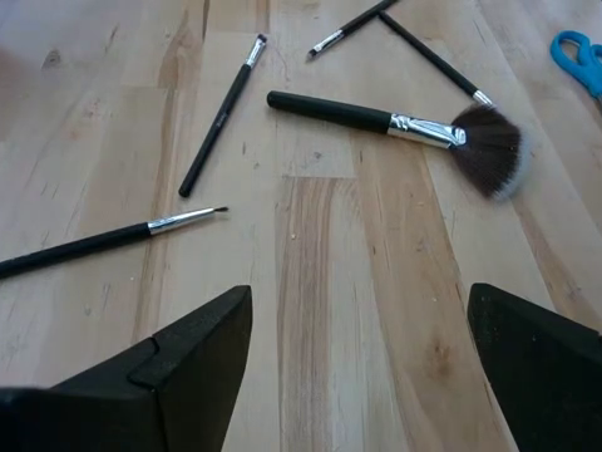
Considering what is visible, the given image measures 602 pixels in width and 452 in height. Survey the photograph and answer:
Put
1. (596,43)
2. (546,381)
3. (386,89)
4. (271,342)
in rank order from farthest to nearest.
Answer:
1. (596,43)
2. (386,89)
3. (271,342)
4. (546,381)

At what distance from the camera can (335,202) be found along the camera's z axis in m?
0.20

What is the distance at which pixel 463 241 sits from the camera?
0.20 m

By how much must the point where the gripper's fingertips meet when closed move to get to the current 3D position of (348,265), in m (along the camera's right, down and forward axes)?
(0.005, -0.002, 0.074)

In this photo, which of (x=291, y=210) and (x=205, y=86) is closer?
(x=291, y=210)

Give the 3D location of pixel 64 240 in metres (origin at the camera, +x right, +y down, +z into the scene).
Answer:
(-0.100, 0.006, 0.177)

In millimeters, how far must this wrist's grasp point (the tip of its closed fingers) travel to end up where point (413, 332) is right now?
70

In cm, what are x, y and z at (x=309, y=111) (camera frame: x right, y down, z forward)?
(0.5, -6.5, 23.0)

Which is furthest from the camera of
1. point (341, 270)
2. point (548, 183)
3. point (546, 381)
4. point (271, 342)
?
point (548, 183)

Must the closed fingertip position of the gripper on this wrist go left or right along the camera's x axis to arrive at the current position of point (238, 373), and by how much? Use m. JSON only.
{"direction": "left", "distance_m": 0.031}

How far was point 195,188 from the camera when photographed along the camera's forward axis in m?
0.20

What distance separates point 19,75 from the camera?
0.23 meters

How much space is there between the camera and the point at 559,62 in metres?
0.29

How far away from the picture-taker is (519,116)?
256 mm

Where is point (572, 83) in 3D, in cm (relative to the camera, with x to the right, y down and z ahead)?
(19.8, -10.4, 28.4)

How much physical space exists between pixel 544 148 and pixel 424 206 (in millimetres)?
101

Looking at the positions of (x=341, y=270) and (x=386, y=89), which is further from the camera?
(x=386, y=89)

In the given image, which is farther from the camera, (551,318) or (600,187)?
(600,187)

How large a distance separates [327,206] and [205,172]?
6.3cm

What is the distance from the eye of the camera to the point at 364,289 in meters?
0.18

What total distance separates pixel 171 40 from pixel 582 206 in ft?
0.87

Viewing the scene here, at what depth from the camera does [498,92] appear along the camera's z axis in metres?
0.27

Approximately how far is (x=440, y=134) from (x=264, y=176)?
10.1cm

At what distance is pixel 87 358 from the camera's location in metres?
0.15

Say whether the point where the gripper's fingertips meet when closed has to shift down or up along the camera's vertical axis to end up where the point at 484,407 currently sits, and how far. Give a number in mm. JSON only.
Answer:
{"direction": "down", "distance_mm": 50}

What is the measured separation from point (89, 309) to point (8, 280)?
3.6cm

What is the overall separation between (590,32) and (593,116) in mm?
122
